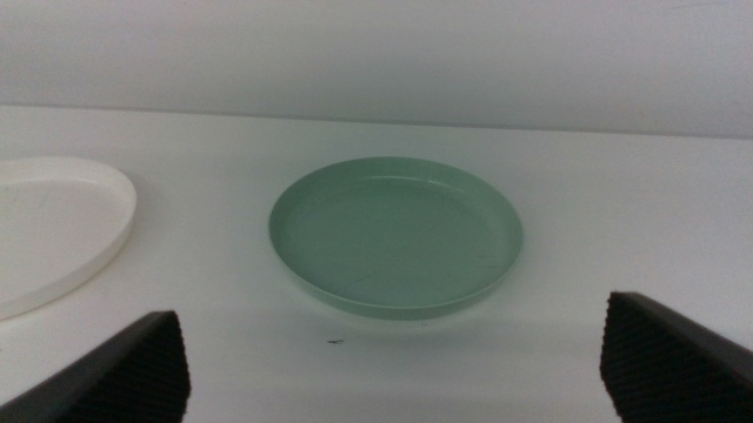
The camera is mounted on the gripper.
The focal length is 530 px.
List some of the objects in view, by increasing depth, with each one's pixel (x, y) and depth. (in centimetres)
1. white round tray: [62, 220]; 40.8 cm
2. green round tray: [379, 237]; 41.0 cm

